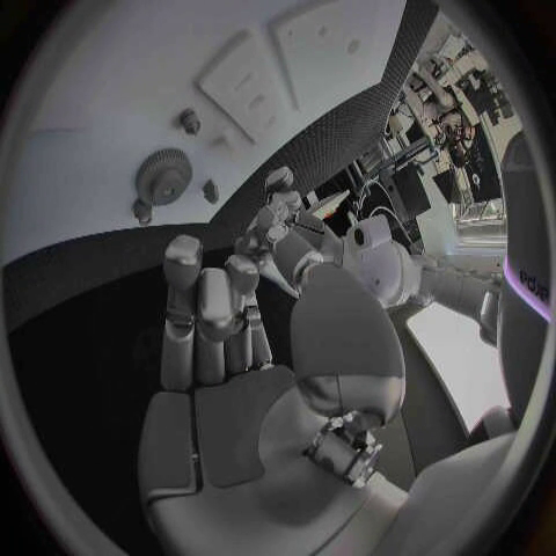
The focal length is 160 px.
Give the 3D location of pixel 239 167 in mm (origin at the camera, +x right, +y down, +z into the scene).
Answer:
(-51, -130, 206)

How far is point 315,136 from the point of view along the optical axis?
0.236m

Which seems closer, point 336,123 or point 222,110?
point 222,110

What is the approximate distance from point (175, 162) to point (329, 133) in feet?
0.922

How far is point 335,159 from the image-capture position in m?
0.392

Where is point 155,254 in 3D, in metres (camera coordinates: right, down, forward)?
(-0.232, -0.036, 0.253)

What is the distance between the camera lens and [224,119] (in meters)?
0.118

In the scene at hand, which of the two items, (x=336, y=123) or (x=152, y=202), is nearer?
(x=152, y=202)

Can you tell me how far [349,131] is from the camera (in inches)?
10.53

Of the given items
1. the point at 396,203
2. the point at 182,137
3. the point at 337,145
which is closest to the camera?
the point at 182,137

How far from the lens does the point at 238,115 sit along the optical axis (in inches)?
4.60

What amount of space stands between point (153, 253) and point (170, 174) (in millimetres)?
187

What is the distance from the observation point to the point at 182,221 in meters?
0.230

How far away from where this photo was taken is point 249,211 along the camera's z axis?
404 millimetres

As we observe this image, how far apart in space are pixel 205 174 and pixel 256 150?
7.6cm

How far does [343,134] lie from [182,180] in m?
0.336

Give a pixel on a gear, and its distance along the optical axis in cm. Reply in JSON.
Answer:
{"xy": [163, 176], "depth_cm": 11.2}

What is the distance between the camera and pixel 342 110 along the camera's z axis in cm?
19.1
